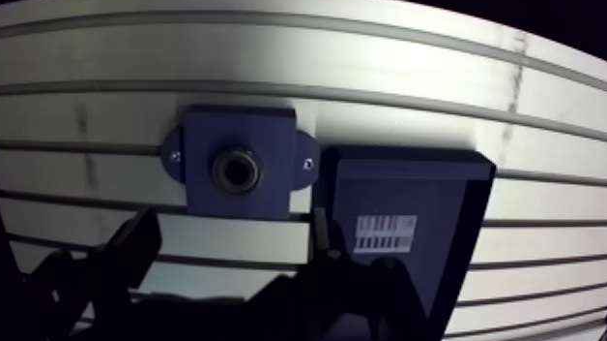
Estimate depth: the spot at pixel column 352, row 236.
approx. 29.6 cm
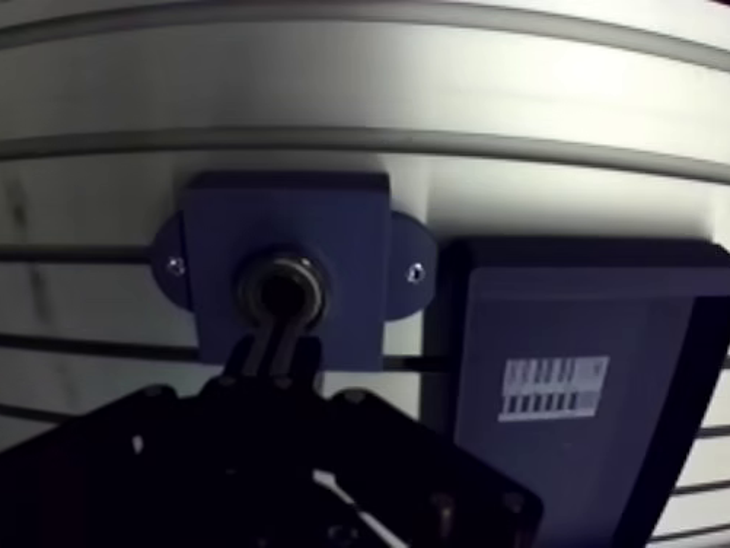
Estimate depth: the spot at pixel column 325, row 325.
approx. 21.2 cm
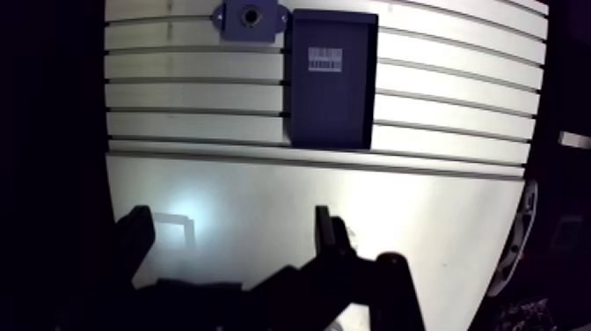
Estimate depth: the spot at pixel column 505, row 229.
approx. 58.8 cm
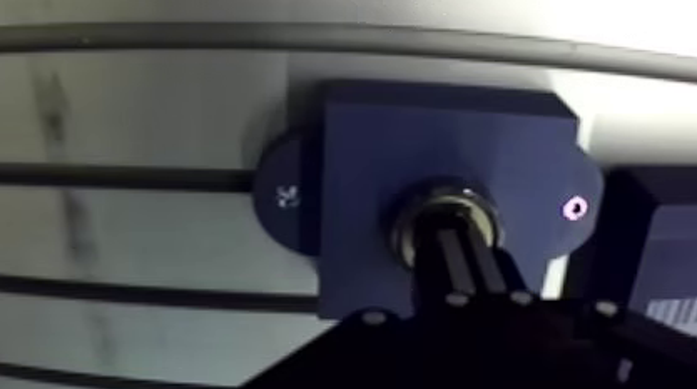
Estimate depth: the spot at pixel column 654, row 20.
approx. 18.8 cm
